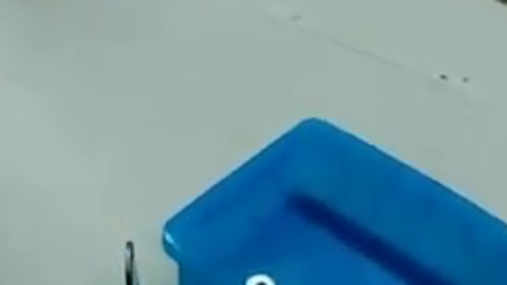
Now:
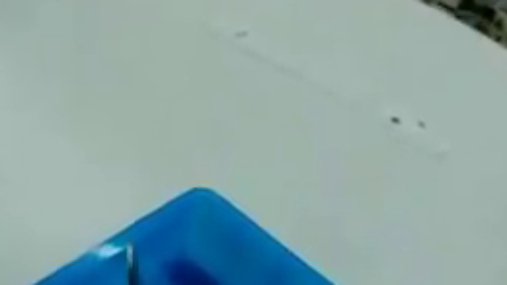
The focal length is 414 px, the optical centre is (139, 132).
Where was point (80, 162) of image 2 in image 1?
[181, 128]
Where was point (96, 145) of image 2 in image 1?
[191, 113]
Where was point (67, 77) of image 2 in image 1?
[147, 61]
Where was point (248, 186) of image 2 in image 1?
hidden
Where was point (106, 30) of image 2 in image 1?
[171, 22]
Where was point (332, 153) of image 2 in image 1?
[395, 106]
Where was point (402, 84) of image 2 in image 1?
[443, 49]
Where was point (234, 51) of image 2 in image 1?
[292, 31]
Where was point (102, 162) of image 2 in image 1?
[200, 127]
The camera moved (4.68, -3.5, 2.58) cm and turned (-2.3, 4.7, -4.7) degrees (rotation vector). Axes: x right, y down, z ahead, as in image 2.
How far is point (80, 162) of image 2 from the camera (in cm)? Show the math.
Match in image 1: (181, 128)
Lens distortion: small
With the camera's turn undone = (181, 128) rotated by (2.3, -4.7, 4.7) degrees = (148, 113)
Shift in x = 148 − 80 = 68 px
Pixels from centre = 148 − 139 = 9 px
Depth = (focal length × move right − pixels from centre × move ahead) ÷ shift = (414 × 4.68 − 9 × 2.58) ÷ 68 = (1937.52 − 23.22) ÷ 68 = 1914.3 ÷ 68 = 28.2 cm
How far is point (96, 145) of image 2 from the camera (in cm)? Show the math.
Match in image 1: (191, 113)
Lens distortion: small
With the camera's turn undone = (191, 113) rotated by (2.3, -4.7, 4.7) degrees = (159, 99)
Shift in x = 159 − 96 = 63 px
Pixels from centre = 159 − 139 = 20 px
Depth = (focal length × move right − pixels from centre × move ahead) ÷ shift = (414 × 4.68 − 20 × 2.58) ÷ 63 = (1937.52 − 51.6) ÷ 63 = 1885.92 ÷ 63 = 29.9 cm
